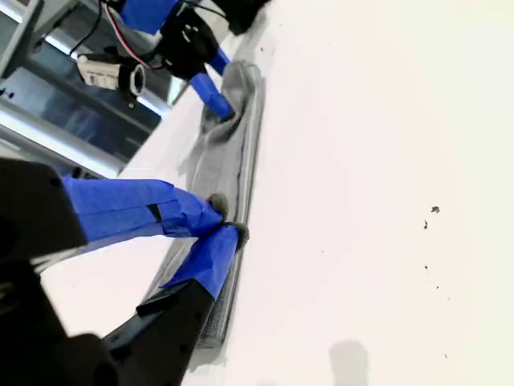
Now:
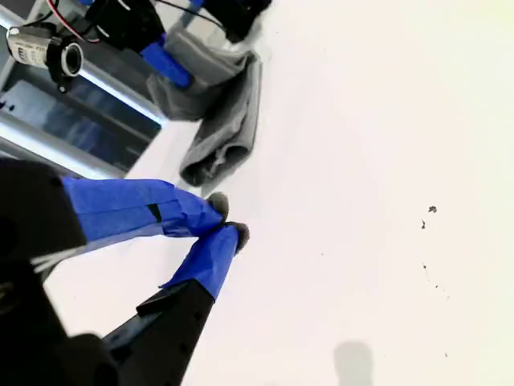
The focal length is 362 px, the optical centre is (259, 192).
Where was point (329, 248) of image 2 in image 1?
[328, 245]
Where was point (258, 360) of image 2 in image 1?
[253, 357]
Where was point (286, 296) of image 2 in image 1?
[283, 293]
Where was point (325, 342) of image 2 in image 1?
[322, 341]
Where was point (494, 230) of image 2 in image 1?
[498, 232]
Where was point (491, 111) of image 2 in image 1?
[498, 110]
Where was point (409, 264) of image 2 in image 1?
[409, 265]
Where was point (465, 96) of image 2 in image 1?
[472, 94]
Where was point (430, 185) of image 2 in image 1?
[434, 184]
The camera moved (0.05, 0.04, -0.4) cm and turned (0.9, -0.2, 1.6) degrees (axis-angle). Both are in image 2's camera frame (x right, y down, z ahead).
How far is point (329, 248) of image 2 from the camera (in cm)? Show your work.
Match in image 1: (328, 245)
Lens distortion: small
With the camera's turn undone = (328, 245) rotated by (-0.9, 0.2, -1.6) degrees = (331, 249)
Parallax in x = 331 − 329 = 2 px, too small to triangulate
Depth by eye ≈ 21.1 cm
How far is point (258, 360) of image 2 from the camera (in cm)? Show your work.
Match in image 1: (253, 357)
Lens distortion: small
With the camera's turn undone = (253, 357) rotated by (-0.9, 0.2, -1.6) degrees = (259, 364)
Parallax in y = 364 − 360 = 4 px, too small to triangulate
Depth by eye ≈ 20.6 cm
